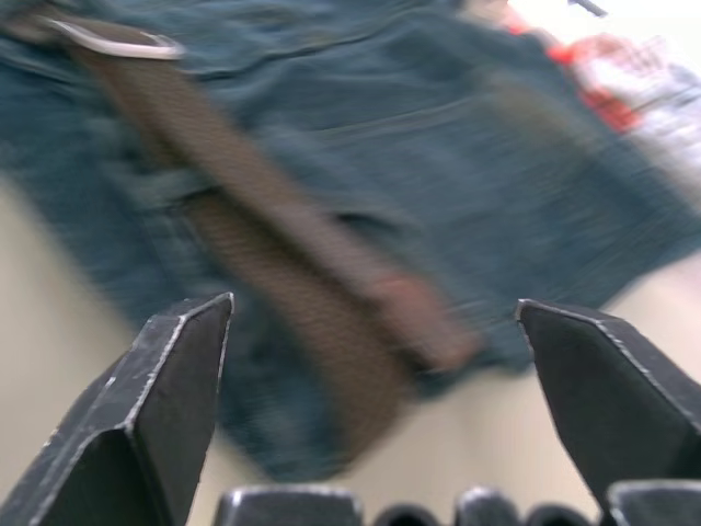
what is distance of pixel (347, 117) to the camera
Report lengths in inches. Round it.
That's 10 inches.

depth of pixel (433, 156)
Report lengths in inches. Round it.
The camera is 10 inches from pixel (433, 156).

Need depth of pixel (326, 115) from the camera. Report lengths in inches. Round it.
It's about 9 inches away.

